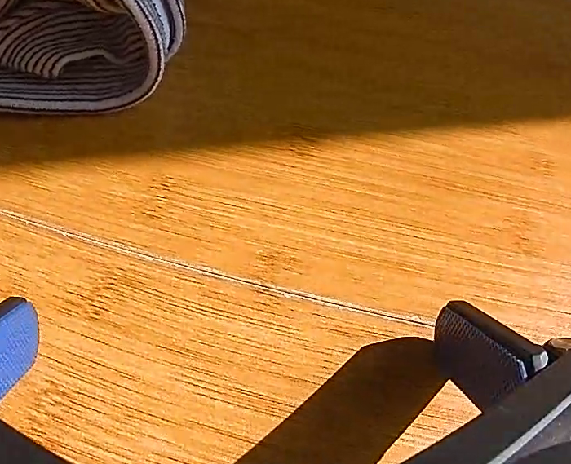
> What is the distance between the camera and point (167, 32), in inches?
About 8.3 in.
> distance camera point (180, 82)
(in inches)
About 9.1 in.
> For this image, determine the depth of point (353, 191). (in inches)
About 7.6 in.
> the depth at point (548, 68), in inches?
About 10.2 in.
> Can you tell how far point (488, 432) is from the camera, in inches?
About 2.8 in.
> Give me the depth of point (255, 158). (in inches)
About 8.0 in.
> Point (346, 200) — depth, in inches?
About 7.5 in.
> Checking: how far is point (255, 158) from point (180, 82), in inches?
About 2.1 in.
